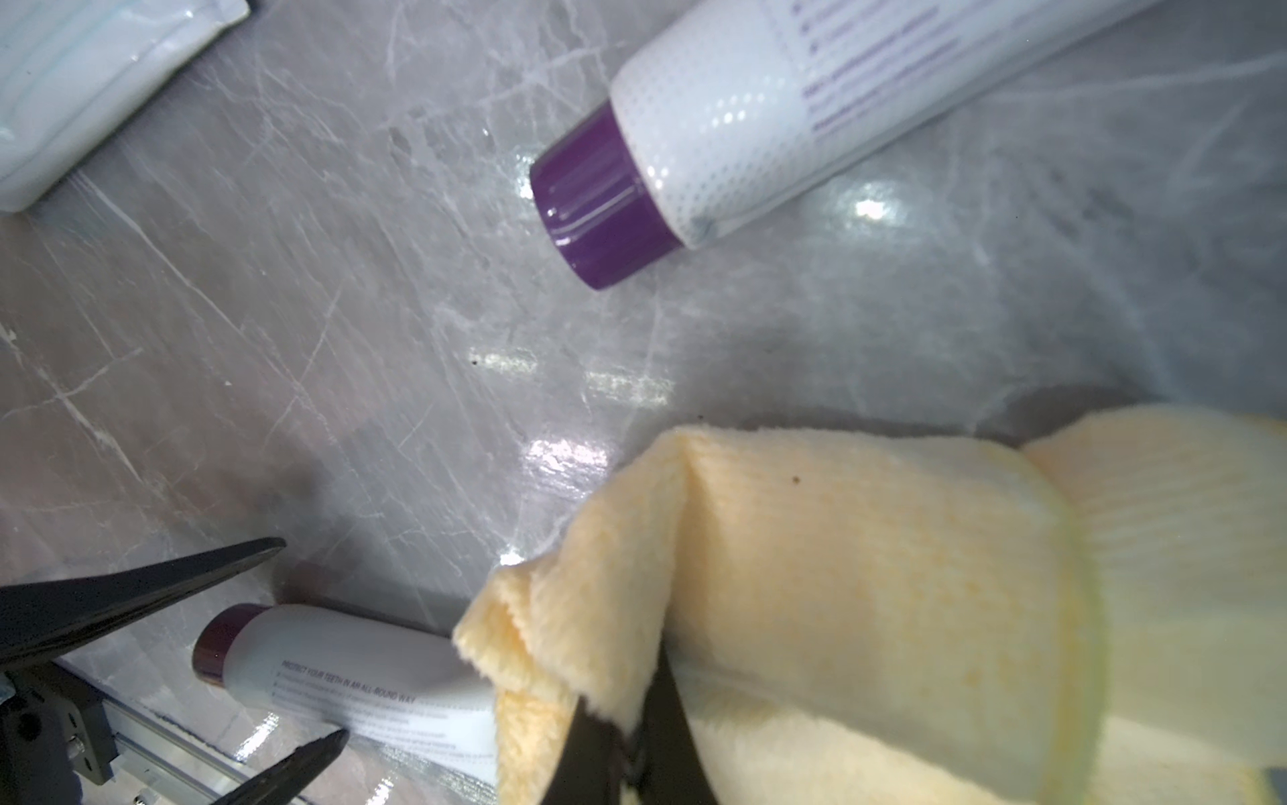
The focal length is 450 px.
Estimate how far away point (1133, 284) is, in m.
0.079
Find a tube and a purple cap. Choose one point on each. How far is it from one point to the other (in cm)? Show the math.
Tube: pixel (373, 677), depth ≈ 15.0 cm
Purple cap: pixel (605, 225), depth ≈ 7.7 cm
Difference across the image ≈ 14.1 cm
Depth difference = 15.0 - 7.7 = 7.3 cm
Distance = √(difference across the image² + depth difference²) = √(14.1² + 7.3²) = 15.9 cm
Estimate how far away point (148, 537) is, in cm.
20.8
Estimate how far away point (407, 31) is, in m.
0.109
